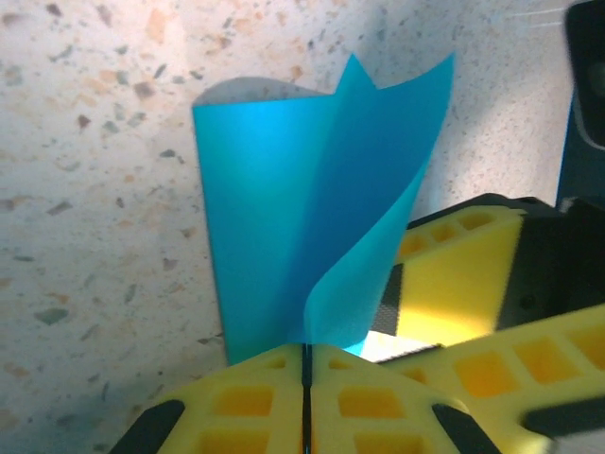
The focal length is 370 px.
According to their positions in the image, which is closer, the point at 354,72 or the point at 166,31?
the point at 166,31

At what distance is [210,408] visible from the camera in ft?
0.20

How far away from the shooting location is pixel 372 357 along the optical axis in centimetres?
15.1

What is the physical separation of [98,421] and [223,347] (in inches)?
1.14

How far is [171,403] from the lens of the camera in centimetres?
6.2

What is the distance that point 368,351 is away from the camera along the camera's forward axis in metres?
0.15

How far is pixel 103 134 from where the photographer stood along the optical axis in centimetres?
6.1

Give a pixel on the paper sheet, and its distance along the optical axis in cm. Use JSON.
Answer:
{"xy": [275, 199], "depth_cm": 9.1}

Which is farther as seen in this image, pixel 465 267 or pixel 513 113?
pixel 513 113

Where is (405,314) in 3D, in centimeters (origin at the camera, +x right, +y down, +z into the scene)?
(3.6, 3.1, 12.8)

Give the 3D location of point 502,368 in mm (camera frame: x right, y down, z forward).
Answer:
(42, 30, 76)

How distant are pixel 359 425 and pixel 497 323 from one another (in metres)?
0.10

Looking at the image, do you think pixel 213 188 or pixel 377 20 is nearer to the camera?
pixel 213 188

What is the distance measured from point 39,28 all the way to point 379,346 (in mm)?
146

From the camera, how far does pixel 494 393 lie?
0.249 ft

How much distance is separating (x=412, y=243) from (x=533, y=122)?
10.14 inches

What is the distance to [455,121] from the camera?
17.5cm

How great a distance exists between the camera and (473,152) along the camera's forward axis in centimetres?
20.4
